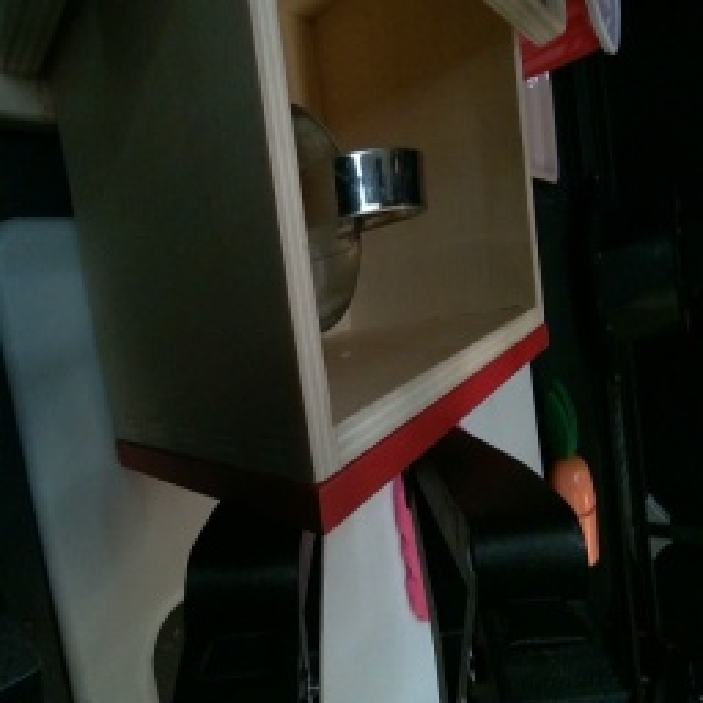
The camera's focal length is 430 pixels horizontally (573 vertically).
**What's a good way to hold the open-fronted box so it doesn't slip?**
Grip its base firmly from both sides.

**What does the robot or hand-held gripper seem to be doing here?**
It seems to be holding or moving an open wooden box along its red edge.

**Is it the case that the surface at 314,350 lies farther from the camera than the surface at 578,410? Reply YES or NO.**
NO

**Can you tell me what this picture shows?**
A dim close-up shows black gripper fingers at the red edge of an open wooden box with shiny metal items inside, and an orange carrot-shaped object with a green top off to the right.

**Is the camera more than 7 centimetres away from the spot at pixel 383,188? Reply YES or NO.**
YES

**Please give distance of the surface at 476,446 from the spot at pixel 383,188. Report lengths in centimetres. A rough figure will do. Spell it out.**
Five centimetres

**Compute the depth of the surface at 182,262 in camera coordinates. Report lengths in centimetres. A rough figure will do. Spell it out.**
Eight centimetres

